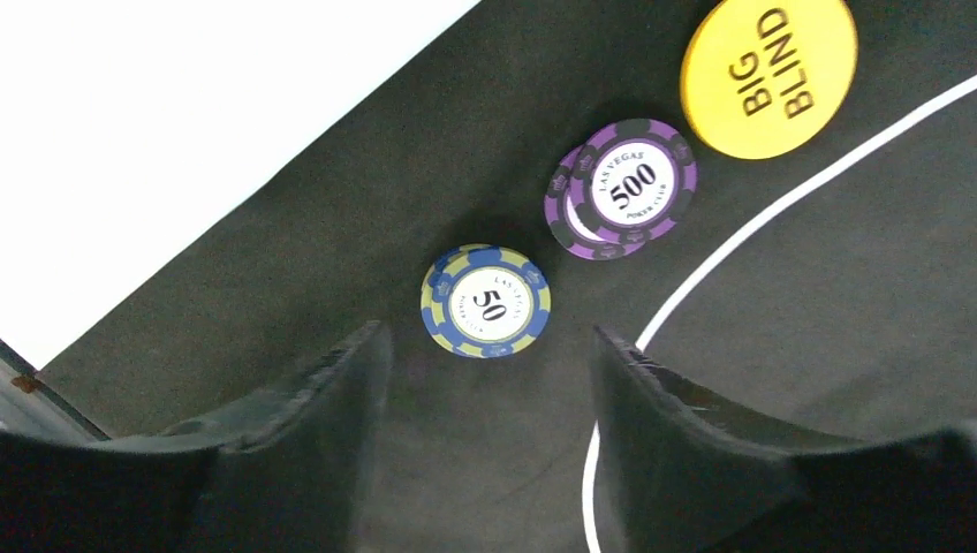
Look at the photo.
* **distance camera to the chip at (636, 173):** 0.154 metres
* **the yellow big blind button at (771, 54) → the chip at (636, 173) length:** 0.050 metres
* **the chip at (636, 173) real width:** 0.040 metres
